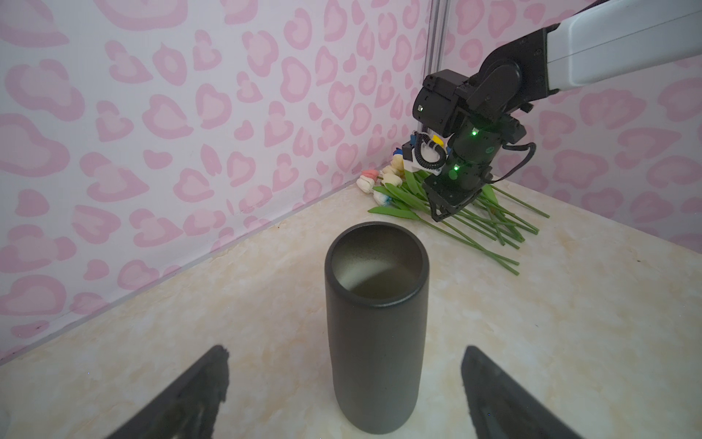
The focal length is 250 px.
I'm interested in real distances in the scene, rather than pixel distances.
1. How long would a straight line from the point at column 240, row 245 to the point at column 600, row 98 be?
about 74.4 centimeters
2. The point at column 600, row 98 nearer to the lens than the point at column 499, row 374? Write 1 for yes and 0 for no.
0
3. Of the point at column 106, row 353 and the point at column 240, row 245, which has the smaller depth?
the point at column 106, row 353
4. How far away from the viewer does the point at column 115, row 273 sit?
about 42.6 centimeters
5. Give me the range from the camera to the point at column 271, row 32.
about 41.7 centimeters
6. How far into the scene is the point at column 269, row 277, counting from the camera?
about 43.2 centimeters
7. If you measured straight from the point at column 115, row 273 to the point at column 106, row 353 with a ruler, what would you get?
about 13.0 centimeters
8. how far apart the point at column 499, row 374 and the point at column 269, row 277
about 40.1 centimeters
